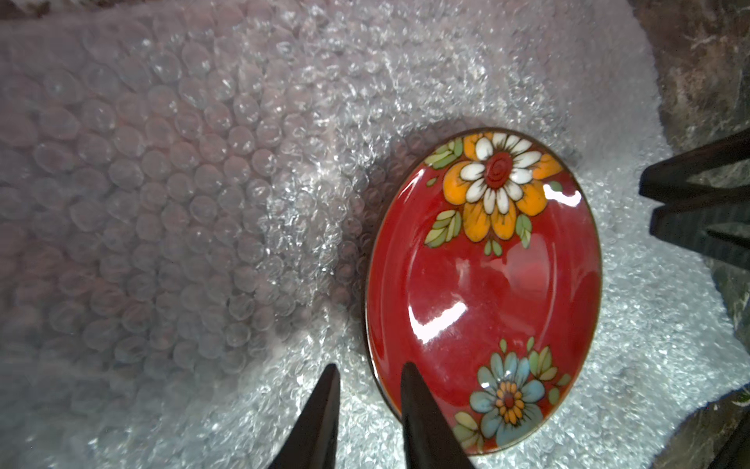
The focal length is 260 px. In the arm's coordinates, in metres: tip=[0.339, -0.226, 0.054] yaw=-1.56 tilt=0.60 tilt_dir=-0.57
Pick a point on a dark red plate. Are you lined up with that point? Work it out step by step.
Dark red plate: at (482, 292)
Spot straight below the gripper: (341, 336)
Gap right in the picture ≈ 0.080 m
Gap up in the picture ≈ 0.017 m
Picture right, in the arm's axes = (cos(yaw), sin(yaw)) = (cos(-1.56), sin(-1.56)) = (0.011, -1.000)
Picture up, in the arm's axes = (-sin(yaw), cos(yaw)) = (1.000, 0.011)
Move = gap right × picture right + gap up × picture up = 0.080 × (0.011, -1.000) + 0.017 × (1.000, 0.011) = (0.018, -0.080) m
Target = tip + move = (0.339, -0.226) + (0.018, -0.080) = (0.357, -0.306) m
Distance to move = √(0.018² + (-0.080)²) = 0.082 m
Lined up (within 0.02 m)? 0.082 ≥ 0.02, so no
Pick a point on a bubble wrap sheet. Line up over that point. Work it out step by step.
Bubble wrap sheet: at (244, 202)
Spot straight below the gripper: (341, 336)
Gap right in the picture ≈ -0.044 m
Gap up in the picture ≈ 0.061 m
Picture right, in the arm's axes = (cos(yaw), sin(yaw)) = (cos(-1.56), sin(-1.56)) = (0.011, -1.000)
Picture up, in the arm's axes = (-sin(yaw), cos(yaw)) = (1.000, 0.011)
Move = gap right × picture right + gap up × picture up = -0.044 × (0.011, -1.000) + 0.061 × (1.000, 0.011) = (0.061, 0.045) m
Target = tip + move = (0.339, -0.226) + (0.061, 0.045) = (0.400, -0.181) m
Distance to move = √(0.061² + 0.045²) = 0.076 m
Lined up before the move (within 0.02 m)? 0.076 ≥ 0.02, so no
